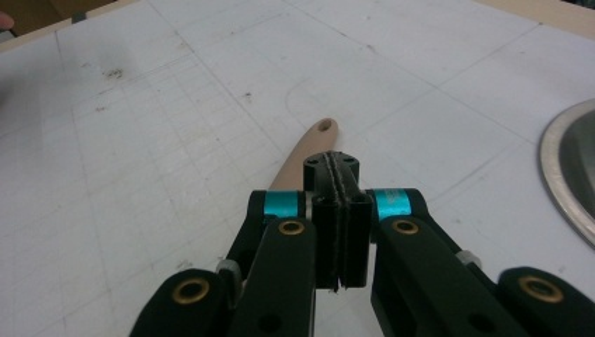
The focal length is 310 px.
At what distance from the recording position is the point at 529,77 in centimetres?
22.0

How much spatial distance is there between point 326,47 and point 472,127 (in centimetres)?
15.0

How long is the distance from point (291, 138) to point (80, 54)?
11.77 inches

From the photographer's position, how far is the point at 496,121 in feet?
0.655

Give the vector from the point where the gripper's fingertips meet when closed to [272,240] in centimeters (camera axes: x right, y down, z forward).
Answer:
(-1.4, 0.8, -5.2)

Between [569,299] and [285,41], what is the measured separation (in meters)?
0.297

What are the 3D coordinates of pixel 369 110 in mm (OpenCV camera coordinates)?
(53, -42, 223)

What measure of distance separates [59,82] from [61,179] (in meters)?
0.151

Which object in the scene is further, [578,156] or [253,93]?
[253,93]

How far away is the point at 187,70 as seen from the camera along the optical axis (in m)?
0.294

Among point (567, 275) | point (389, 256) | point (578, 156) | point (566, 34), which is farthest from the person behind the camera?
point (566, 34)

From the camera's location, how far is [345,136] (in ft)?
0.689

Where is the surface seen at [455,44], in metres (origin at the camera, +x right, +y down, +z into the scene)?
(0.135, -0.106, 0.259)

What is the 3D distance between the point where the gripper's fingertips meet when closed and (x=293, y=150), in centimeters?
9.1

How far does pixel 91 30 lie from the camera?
0.386 m

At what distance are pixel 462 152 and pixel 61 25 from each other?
1.678ft

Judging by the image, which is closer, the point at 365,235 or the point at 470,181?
the point at 365,235

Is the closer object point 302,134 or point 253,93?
point 302,134

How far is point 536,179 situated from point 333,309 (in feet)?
0.442

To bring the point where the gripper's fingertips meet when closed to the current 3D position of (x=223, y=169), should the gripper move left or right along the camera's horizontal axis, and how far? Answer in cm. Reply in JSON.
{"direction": "left", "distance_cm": 5.9}

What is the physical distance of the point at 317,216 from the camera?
72 mm

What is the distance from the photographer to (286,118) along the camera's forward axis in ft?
0.755

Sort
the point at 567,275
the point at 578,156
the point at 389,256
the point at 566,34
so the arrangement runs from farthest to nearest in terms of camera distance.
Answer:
the point at 566,34 → the point at 578,156 → the point at 567,275 → the point at 389,256

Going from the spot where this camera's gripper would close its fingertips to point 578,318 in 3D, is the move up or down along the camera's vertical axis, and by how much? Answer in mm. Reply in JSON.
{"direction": "down", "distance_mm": 17}

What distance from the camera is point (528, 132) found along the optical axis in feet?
0.625

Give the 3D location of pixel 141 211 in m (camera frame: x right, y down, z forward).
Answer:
(-0.100, 0.028, 0.195)

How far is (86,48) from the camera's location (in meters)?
0.355
